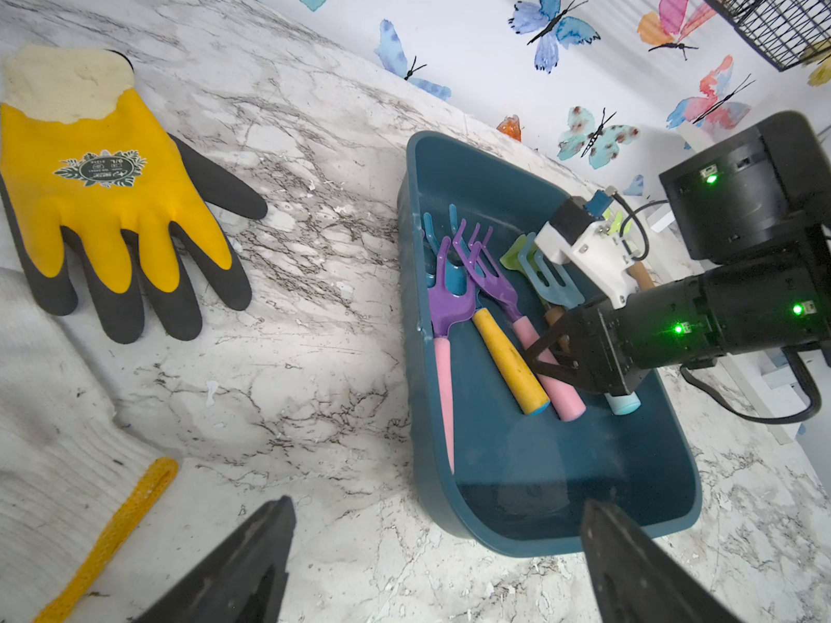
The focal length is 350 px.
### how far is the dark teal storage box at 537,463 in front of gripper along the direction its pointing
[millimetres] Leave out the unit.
151

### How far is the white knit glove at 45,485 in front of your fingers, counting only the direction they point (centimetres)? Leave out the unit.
4.8

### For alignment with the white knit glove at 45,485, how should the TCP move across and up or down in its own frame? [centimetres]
18.0 to the left, 4.9 down

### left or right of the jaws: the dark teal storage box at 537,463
right

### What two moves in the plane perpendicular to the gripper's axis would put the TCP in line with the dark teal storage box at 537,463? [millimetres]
86 to the right, 151 down

